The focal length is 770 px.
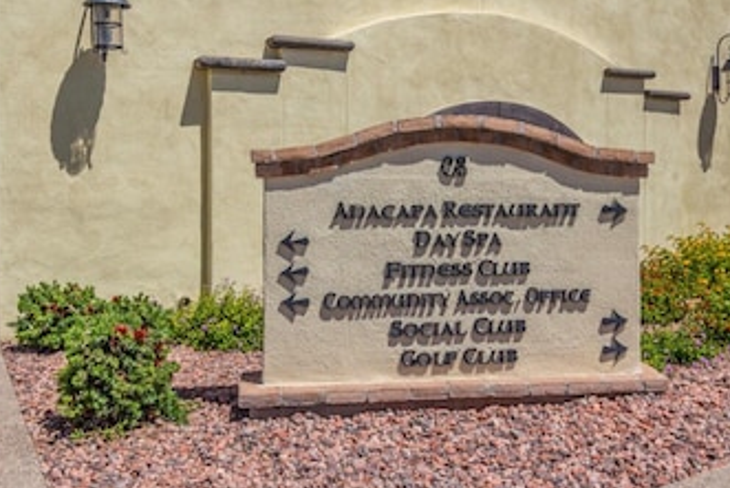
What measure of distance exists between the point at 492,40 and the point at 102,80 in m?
4.72

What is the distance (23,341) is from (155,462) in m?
3.35

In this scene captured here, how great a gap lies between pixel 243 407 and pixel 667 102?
865cm

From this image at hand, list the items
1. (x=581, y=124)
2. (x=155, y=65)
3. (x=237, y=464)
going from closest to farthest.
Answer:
(x=237, y=464), (x=155, y=65), (x=581, y=124)

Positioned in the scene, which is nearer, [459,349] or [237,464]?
[237,464]

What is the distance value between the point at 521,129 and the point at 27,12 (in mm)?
4808

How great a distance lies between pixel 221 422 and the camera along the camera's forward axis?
5.07 metres

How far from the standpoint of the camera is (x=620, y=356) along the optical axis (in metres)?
5.73

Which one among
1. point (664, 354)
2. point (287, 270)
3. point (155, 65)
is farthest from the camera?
point (155, 65)

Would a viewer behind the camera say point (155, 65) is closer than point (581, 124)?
Yes

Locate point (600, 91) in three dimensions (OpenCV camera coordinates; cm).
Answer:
(327, -211, 1040)

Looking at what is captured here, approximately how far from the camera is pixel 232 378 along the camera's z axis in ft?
20.3

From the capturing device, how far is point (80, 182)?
7593 mm

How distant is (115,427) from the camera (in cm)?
492

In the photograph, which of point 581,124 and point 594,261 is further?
point 581,124

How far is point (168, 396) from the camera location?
16.6 ft

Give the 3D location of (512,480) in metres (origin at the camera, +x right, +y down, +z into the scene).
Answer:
(0.79, 1.25, 4.24)

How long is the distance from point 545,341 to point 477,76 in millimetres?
4706

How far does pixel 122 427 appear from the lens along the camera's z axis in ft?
16.2

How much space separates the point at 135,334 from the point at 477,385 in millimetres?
2333

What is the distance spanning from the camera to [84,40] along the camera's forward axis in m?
7.41

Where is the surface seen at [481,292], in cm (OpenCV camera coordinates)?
(84, 34, 554)

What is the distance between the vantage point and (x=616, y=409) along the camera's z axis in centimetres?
531
